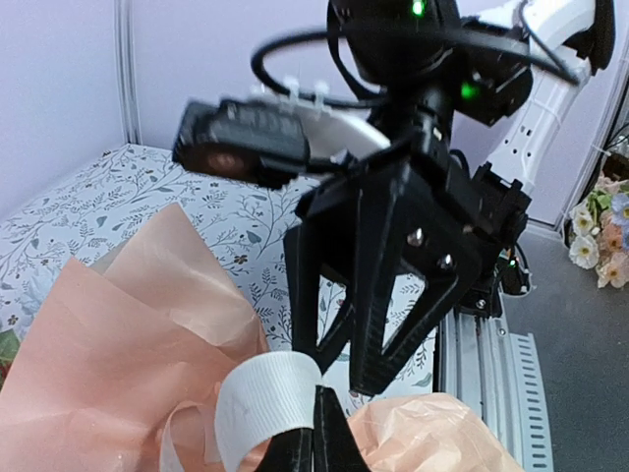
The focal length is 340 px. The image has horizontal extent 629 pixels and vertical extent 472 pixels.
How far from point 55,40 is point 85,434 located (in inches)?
26.26

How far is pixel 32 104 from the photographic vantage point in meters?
0.44

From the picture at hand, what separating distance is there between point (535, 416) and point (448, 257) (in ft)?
0.94

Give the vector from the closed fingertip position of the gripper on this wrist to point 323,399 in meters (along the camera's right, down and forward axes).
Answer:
(0.003, -0.007, -0.012)

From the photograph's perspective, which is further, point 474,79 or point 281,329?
point 281,329

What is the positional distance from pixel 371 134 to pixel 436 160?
3.4cm

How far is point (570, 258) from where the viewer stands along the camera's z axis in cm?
50.3

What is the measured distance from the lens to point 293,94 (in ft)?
0.43

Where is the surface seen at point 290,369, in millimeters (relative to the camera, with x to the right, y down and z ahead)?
(-6, 36, 82)

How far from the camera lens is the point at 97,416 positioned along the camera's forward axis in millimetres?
169

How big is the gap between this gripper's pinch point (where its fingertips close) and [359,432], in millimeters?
166

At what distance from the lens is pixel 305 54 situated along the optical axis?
556mm

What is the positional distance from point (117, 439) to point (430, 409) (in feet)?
0.76

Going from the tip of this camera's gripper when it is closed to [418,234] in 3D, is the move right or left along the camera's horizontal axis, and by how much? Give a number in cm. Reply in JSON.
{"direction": "right", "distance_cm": 4.2}

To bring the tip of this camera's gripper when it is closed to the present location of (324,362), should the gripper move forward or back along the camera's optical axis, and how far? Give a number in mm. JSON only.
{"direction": "forward", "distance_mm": 67}

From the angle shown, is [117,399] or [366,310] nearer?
[366,310]

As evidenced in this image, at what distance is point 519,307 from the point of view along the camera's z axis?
0.40 meters

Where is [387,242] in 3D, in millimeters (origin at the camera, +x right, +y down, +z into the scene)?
(28, 4, 120)

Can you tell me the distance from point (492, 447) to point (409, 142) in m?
0.22

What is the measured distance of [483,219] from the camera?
0.483 ft

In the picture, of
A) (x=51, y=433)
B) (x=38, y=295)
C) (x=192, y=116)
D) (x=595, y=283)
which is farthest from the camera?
(x=595, y=283)

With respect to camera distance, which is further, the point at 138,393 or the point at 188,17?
the point at 188,17

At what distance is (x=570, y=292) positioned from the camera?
42.7cm

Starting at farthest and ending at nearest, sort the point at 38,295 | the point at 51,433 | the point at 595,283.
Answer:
the point at 595,283 > the point at 38,295 > the point at 51,433

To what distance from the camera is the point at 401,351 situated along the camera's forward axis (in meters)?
0.12

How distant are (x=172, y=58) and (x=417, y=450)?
77.6cm

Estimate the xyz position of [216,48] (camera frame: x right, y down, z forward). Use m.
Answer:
(-0.191, -0.367, 0.587)
